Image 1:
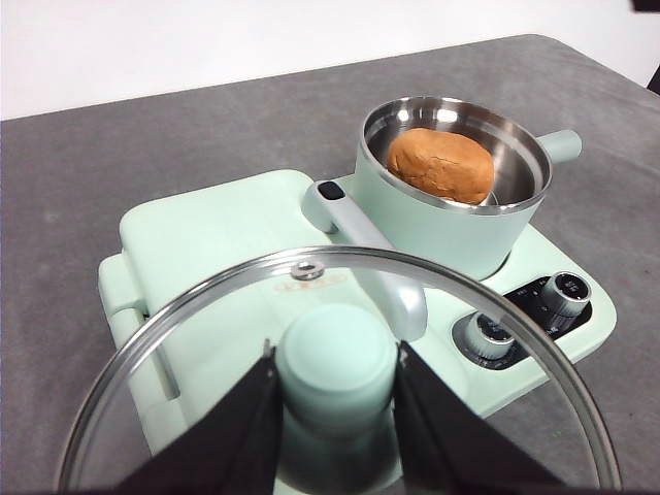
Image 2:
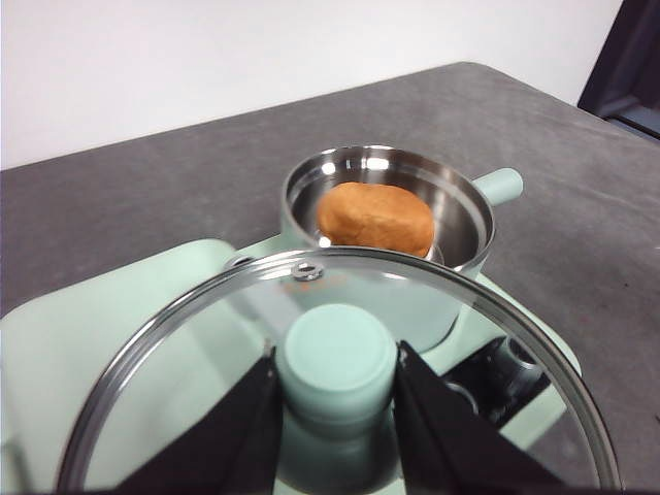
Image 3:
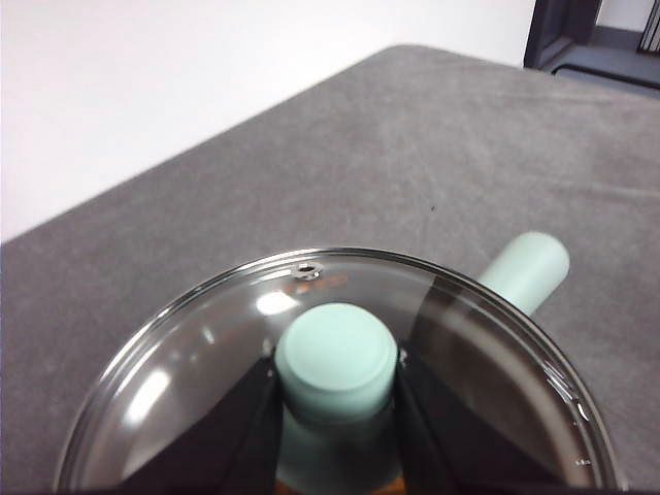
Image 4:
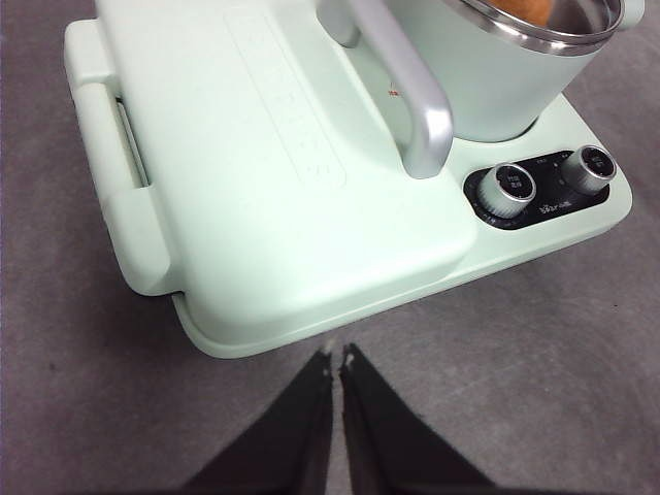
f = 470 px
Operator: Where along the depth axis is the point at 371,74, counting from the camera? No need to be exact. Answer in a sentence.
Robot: The depth is 29 centimetres.
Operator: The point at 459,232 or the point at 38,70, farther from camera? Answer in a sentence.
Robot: It's the point at 38,70.
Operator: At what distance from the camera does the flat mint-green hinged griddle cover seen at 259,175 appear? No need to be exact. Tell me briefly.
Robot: Around 25 centimetres.
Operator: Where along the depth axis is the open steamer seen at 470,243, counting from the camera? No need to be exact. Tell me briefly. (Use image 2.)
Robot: Roughly 36 centimetres from the viewpoint.
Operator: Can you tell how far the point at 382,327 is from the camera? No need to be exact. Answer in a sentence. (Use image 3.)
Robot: The depth is 12 centimetres.
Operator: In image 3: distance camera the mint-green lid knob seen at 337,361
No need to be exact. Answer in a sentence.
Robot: It's about 11 centimetres away.
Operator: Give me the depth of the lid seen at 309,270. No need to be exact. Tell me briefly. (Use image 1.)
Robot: About 20 centimetres.
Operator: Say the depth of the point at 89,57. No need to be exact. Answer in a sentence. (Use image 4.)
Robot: The point at 89,57 sits about 27 centimetres away.
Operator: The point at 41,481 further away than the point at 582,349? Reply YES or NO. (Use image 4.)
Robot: NO.
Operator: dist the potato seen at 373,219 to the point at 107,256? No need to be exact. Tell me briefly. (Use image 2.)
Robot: approx 28 centimetres
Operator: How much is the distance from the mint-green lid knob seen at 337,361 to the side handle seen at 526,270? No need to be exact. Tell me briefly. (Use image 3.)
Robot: About 15 centimetres apart.
